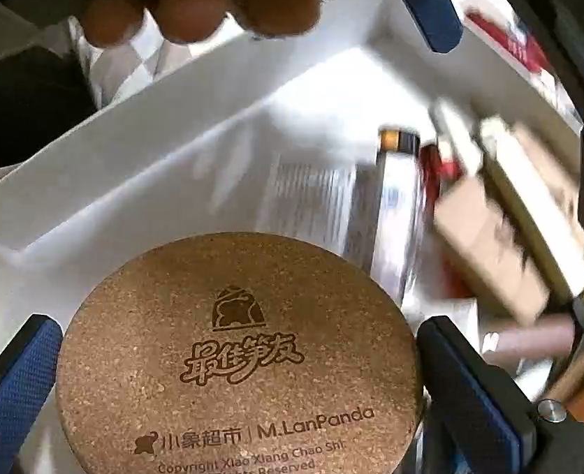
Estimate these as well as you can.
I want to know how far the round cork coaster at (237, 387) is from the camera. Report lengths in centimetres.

9.7 cm

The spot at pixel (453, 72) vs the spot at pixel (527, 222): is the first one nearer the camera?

No

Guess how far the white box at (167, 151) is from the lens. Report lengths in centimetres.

22.1 cm

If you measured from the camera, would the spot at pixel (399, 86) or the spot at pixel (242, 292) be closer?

The spot at pixel (242, 292)

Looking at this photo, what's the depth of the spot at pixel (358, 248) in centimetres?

19.9 cm

